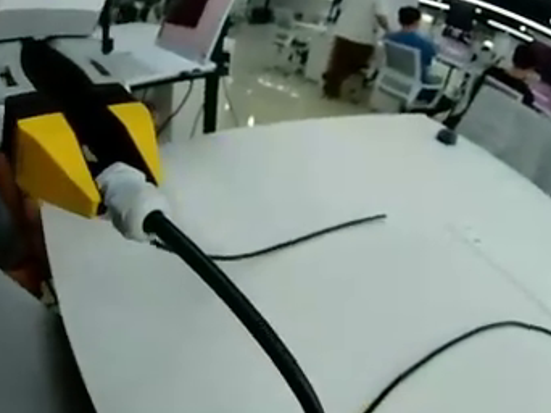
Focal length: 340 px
Query: Pixel column 540, row 354 is how far from the camera?
Result: 13.0 in or so.
Query: the depth at pixel column 302, row 70?
Result: It's 164.9 in away.
Query: How much distance separates the camera from pixel column 361, row 184?
Result: 24.2 in, roughly.
Query: From this vantage point, how far off is pixel column 485, row 120?
Result: Around 40.9 in.
